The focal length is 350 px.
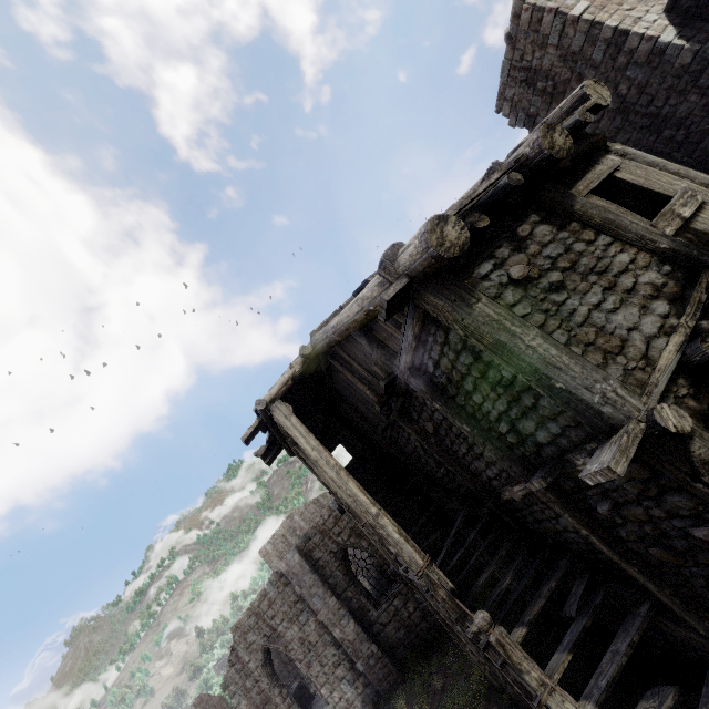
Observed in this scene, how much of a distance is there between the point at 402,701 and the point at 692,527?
16393 millimetres

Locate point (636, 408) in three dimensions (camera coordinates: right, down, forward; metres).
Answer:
(2.75, 0.52, 3.46)

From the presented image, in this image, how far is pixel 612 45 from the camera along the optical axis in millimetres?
11781

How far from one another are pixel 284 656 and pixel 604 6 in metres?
41.0

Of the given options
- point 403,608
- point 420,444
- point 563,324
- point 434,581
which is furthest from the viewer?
point 403,608

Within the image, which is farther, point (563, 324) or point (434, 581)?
point (434, 581)

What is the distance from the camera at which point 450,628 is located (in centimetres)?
1057

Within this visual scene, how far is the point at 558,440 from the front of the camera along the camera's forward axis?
4.65 meters

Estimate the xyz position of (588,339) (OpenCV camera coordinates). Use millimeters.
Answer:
(2688, -172, 4066)

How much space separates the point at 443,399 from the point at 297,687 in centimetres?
2509

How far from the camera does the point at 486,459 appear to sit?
21.9 feet

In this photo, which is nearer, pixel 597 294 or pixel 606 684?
pixel 597 294

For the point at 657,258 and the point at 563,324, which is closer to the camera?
the point at 563,324

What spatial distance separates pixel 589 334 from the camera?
4.11m

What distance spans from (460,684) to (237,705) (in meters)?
13.3

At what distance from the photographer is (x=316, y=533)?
18.6m

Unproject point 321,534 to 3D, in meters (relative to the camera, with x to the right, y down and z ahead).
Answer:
(-1.70, 9.38, 18.47)

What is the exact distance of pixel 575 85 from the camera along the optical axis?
13.4 meters

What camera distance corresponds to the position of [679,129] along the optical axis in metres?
12.2

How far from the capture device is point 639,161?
6035 mm

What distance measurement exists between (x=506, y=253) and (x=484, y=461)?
396 cm

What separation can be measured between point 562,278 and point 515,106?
1567 cm

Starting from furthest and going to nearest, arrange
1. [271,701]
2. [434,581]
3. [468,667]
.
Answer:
1. [271,701]
2. [468,667]
3. [434,581]
